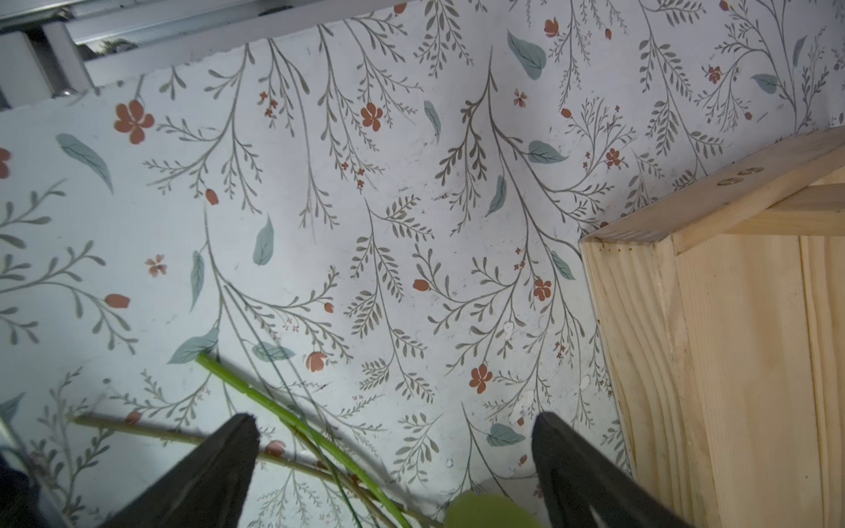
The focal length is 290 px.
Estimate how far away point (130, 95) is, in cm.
15.2
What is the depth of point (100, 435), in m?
0.163
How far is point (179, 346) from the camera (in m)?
0.167
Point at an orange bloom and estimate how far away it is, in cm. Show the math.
Location: (130, 122)
Edges: (121, 132), (143, 107)
Span in pixels = sqrt((143 - 121)^2 + (132 - 107)^2) = 33 px
Real span ≈ 1.6 cm
Depth = focal length * real span / span in pixels = 290 * 1.6 / 33 = 14.1 cm
